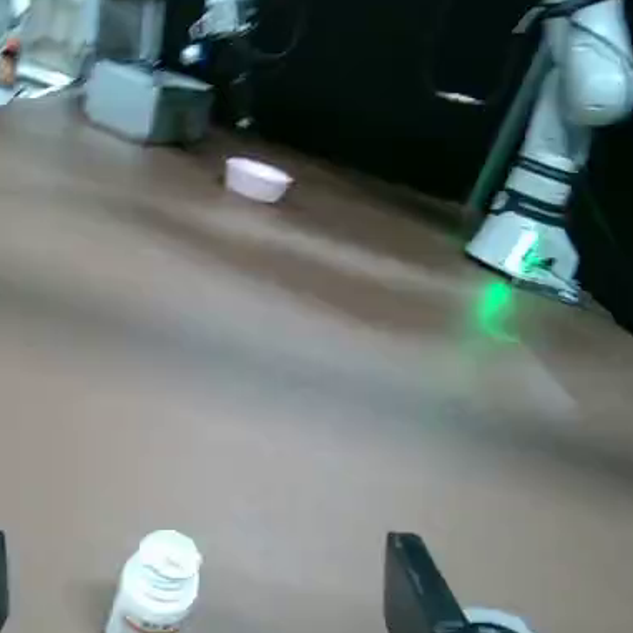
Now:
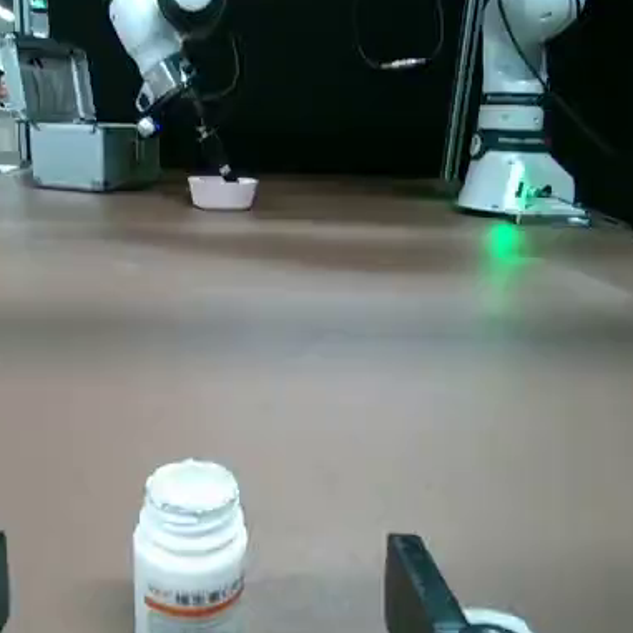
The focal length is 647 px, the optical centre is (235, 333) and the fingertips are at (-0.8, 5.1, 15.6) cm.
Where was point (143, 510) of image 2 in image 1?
[132, 558]
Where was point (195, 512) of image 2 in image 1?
[166, 575]
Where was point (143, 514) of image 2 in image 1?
[131, 561]
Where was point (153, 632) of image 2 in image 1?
out of view
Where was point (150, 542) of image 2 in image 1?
[133, 582]
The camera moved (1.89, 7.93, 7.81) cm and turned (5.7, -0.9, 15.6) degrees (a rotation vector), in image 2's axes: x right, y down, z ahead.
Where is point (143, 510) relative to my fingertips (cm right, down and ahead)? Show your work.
Match in image 1: (132, 558)
Lens distortion: small
Without the rotation = (132, 558) rotated by (-5.7, 0.9, -15.6) degrees = (214, 651)
Shift in y = 651 - 510 = 141 px
Pixels from centre = 651 - 333 = 318 px
Depth = (focal length · move down - pixels from centre · move ahead) / shift = (647 · 7.93 - 318 · 7.81) / 141 = (5130.71 - 2483.58) / 141 = 2647.13 / 141 = 18.8 cm
Right of the camera = (x - centre x) · depth / focal length = (143 - 235) · 18.8 / 647 = -2.7 cm
Down from the camera = (y - centre y) · depth / focal length = (510 - 333) · 18.8 / 647 = 5.1 cm
From the fingertips = (right, down, depth) - fingertips = (-2.7, 5.1, 18.8) - (-0.8, 5.1, 15.6) = (-1.9, 0.0, 3.2) cm
Is that point where the fingertips would close? no
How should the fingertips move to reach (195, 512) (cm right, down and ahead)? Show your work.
Match in image 1: (166, 575)
Lens distortion: small
Without the rotation = (166, 575) rotated by (-5.7, 0.9, -15.6) degrees = (253, 659)
Shift in y = 659 - 512 = 147 px
Pixels from centre = 659 - 333 = 326 px
Depth = (focal length · move down - pixels from centre · move ahead) / shift = (647 · 7.93 - 326 · 7.81) / 147 = (5130.71 - 2546.06) / 147 = 2584.65 / 147 = 17.6 cm
Right of the camera = (x - centre x) · depth / focal length = (195 - 235) · 17.6 / 647 = -1.1 cm
Down from the camera = (y - centre y) · depth / focal length = (512 - 333) · 17.6 / 647 = 4.9 cm
From the fingertips = (right, down, depth) - fingertips = (-1.1, 4.9, 17.6) - (-0.8, 5.1, 15.6) = (-0.3, -0.2, 2.0) cm
Is that point where the fingertips would close? no
